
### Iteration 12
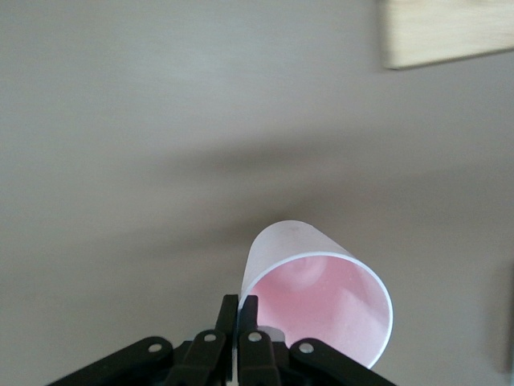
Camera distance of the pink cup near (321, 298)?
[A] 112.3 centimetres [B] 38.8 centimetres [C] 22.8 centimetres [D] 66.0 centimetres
C

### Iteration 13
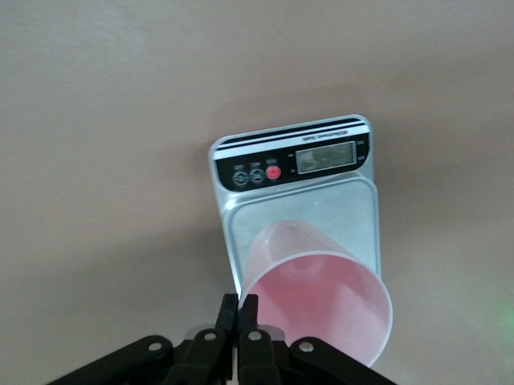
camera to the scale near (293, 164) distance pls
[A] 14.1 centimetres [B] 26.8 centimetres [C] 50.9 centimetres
B
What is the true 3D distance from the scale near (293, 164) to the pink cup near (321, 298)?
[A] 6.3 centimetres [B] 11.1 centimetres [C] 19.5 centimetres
B
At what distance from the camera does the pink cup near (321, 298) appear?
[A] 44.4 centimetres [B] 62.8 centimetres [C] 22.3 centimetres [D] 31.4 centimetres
C
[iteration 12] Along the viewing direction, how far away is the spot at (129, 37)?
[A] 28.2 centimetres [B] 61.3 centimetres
A

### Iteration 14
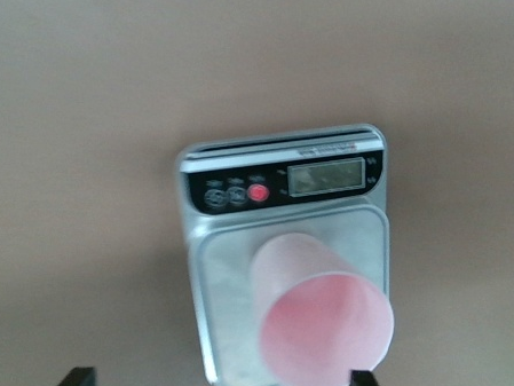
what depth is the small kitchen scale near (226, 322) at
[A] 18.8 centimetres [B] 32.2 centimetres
B
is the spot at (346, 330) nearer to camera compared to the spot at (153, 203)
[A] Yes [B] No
A
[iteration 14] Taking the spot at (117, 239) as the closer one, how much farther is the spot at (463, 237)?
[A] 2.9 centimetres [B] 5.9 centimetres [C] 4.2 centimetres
B
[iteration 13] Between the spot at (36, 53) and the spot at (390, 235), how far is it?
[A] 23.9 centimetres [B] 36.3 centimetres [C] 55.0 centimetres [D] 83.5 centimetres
B
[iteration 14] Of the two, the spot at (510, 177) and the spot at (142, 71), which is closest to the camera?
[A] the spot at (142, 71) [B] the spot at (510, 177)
A
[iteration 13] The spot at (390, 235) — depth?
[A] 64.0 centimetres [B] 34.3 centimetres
B
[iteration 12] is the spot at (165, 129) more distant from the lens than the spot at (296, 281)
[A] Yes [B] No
A
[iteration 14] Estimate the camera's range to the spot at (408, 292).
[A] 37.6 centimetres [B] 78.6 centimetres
A
